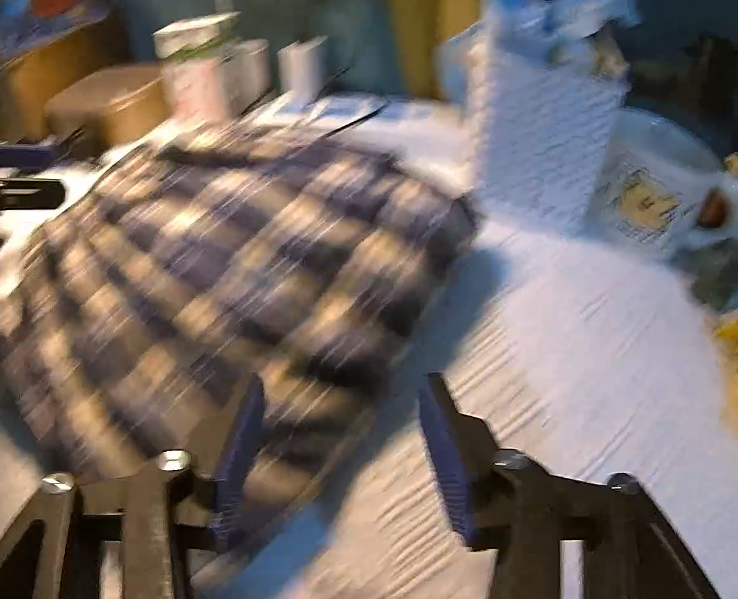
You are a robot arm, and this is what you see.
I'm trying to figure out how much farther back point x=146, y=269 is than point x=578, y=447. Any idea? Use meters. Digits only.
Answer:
0.028
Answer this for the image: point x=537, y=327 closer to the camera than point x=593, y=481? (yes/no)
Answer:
No.
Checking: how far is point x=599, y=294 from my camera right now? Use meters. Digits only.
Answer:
0.236
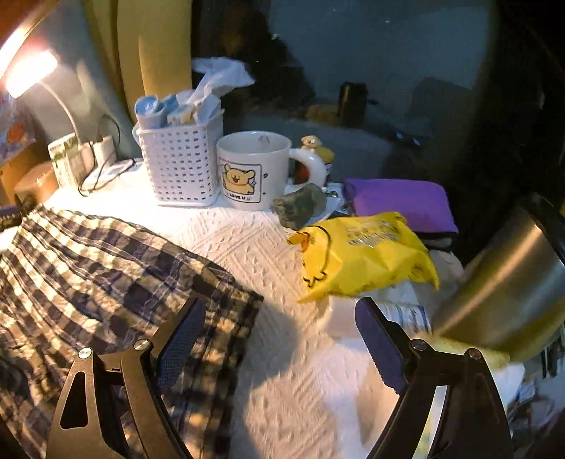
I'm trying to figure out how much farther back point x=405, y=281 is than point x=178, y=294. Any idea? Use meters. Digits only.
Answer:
0.038
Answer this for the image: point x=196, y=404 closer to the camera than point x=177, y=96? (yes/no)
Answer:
Yes.
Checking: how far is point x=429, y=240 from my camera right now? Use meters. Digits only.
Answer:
0.239
